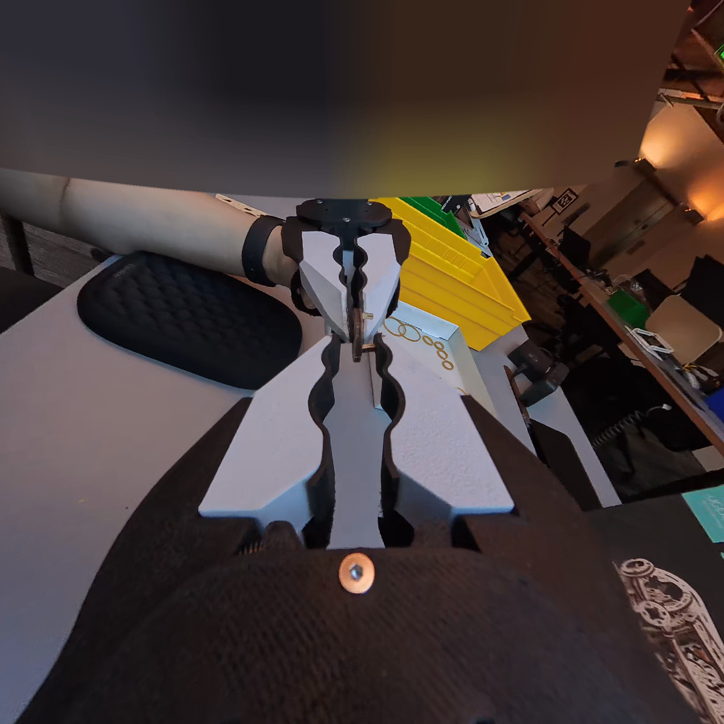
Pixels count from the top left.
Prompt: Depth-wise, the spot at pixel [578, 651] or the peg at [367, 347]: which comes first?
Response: spot at pixel [578, 651]

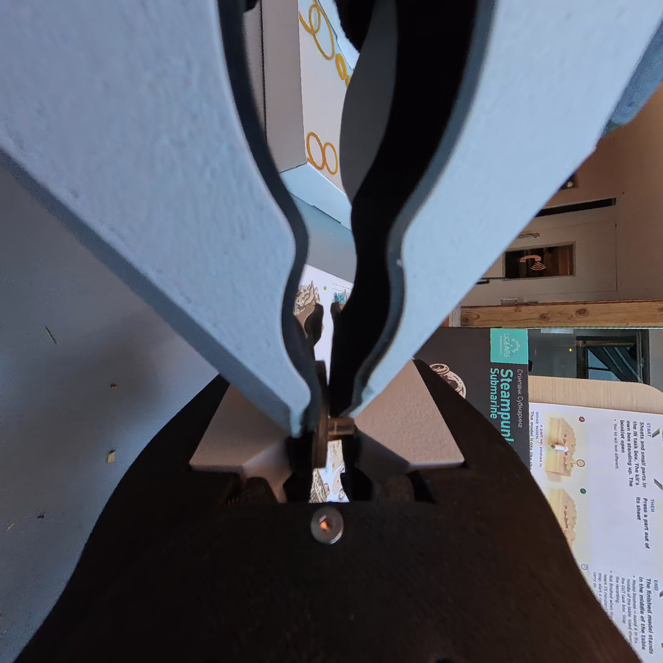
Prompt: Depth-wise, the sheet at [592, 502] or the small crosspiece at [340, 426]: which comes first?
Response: small crosspiece

